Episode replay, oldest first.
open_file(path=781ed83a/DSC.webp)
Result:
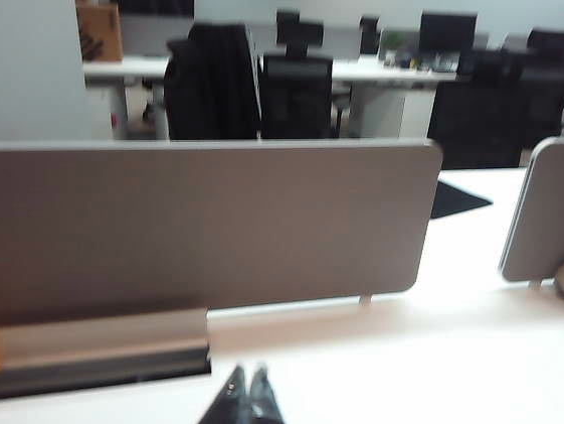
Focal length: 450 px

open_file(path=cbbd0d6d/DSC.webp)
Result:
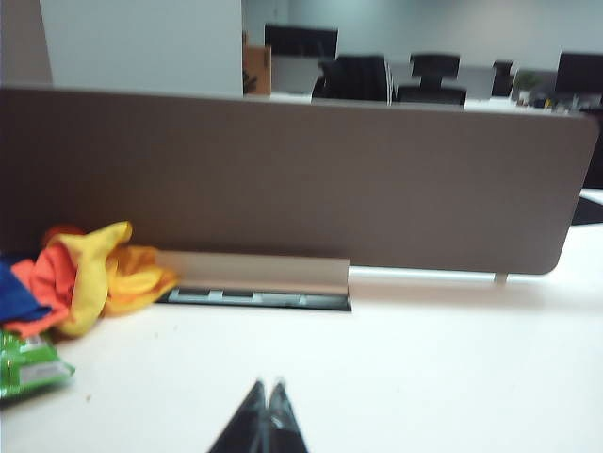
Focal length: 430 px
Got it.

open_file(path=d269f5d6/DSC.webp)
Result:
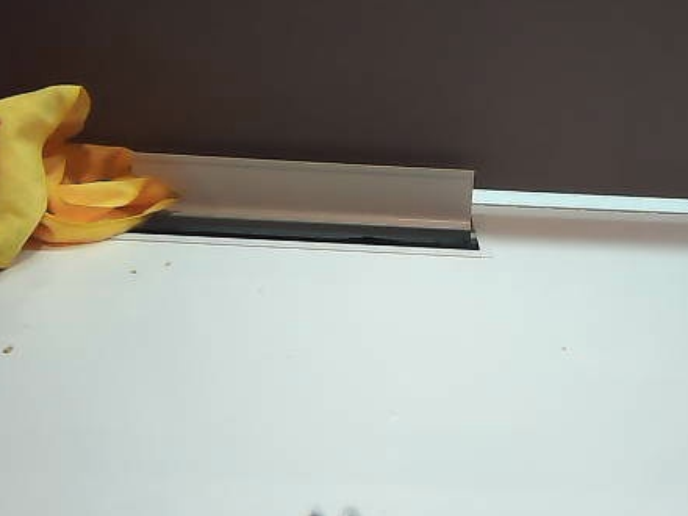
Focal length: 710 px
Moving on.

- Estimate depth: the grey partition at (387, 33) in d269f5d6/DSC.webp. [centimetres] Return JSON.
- {"answer_cm": 74.5}
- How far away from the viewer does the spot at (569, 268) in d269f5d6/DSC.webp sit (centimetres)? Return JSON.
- {"answer_cm": 66.5}
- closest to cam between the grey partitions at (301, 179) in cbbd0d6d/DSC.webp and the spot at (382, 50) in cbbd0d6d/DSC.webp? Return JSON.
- {"answer": "grey partitions at (301, 179) in cbbd0d6d/DSC.webp"}
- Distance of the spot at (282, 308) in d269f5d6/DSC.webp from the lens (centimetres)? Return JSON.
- {"answer_cm": 58.0}
